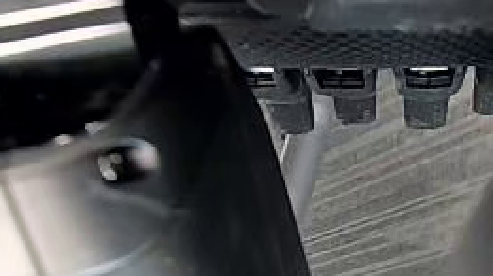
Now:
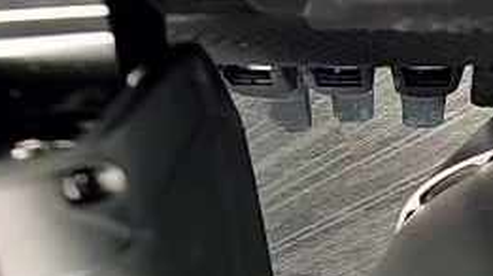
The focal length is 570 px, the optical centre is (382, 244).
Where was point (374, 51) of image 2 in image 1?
on the gripper
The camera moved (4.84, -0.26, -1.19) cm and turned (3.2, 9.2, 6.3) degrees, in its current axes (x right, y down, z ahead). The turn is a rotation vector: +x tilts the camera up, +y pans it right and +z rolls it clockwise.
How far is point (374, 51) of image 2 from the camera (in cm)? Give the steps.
Same point in image 1: it moves with the camera, so can't triangulate
Depth by eye ~ 7.6 cm
